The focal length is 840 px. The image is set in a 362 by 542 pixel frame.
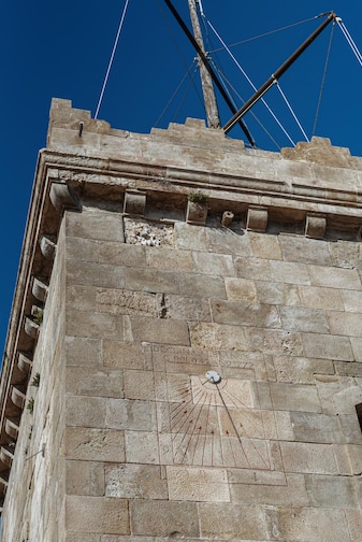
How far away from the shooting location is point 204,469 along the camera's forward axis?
23.2 ft

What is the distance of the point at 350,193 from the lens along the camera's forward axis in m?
9.50

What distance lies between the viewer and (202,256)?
8741 millimetres

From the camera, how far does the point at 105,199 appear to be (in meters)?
8.89

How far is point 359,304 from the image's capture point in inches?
346

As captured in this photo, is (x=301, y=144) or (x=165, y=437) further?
(x=301, y=144)

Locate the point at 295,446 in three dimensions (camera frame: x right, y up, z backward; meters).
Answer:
(1.02, -1.56, -7.47)

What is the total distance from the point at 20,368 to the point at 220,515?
4.84 metres

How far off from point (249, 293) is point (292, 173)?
1771 mm

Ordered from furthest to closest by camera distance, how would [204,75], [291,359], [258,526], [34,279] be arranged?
[204,75], [34,279], [291,359], [258,526]

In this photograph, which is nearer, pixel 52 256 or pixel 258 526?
pixel 258 526

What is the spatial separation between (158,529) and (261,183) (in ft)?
13.6

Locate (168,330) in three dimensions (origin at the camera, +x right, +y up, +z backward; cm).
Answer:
(-12, -56, -795)

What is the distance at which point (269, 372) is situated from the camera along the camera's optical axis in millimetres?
7949

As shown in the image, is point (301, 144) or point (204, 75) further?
point (204, 75)

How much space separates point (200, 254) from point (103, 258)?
1.04 meters

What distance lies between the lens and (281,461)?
7331 mm

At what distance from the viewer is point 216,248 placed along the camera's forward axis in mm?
8865

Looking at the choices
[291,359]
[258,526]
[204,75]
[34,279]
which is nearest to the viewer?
[258,526]

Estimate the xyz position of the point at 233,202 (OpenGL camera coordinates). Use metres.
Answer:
(0.57, 0.74, -9.11)

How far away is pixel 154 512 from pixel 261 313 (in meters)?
2.48

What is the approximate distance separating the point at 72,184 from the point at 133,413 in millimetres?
2683

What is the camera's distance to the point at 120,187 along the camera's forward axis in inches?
347
